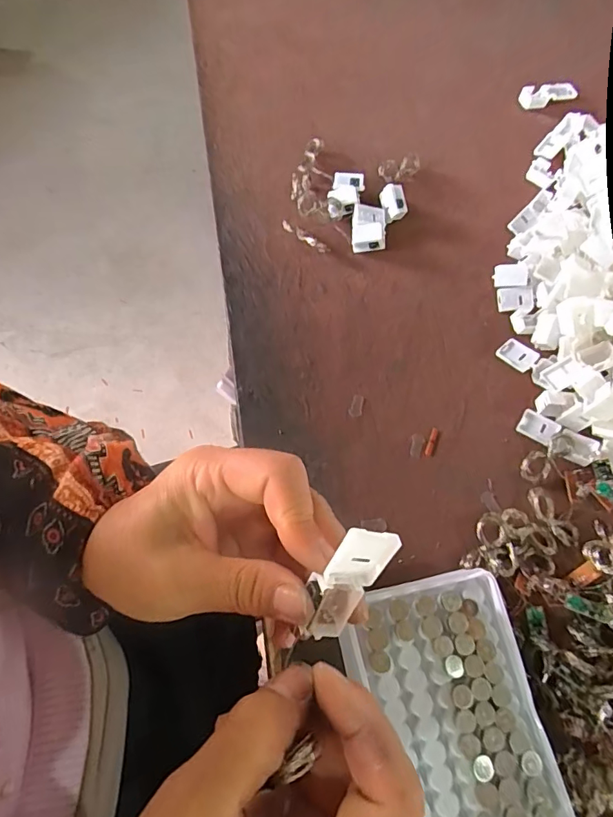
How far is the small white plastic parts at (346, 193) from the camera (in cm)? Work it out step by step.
Edge pixels: (352, 172), (336, 220)
Physical size ~ 4.4 cm
Apparent size = sqrt((352 - 336)**2 + (220 - 172)**2) = 51 px
Focal length ~ 470 px
Distance = focal length * physical size / apparent size = 470 * 4.4 / 51 = 40.5 cm
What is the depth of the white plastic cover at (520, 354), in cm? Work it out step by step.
Edge pixels: (500, 346), (535, 366)
Physical size ~ 3.2 cm
Apparent size = sqrt((535 - 500)**2 + (366 - 346)**2) = 40 px
Distance = focal length * physical size / apparent size = 470 * 3.2 / 40 = 37.6 cm
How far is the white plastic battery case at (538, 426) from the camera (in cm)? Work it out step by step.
Edge pixels: (521, 417), (556, 436)
Physical size ~ 3.0 cm
Apparent size = sqrt((556 - 521)**2 + (436 - 417)**2) = 40 px
Distance = focal length * physical size / apparent size = 470 * 3.0 / 40 = 35.2 cm
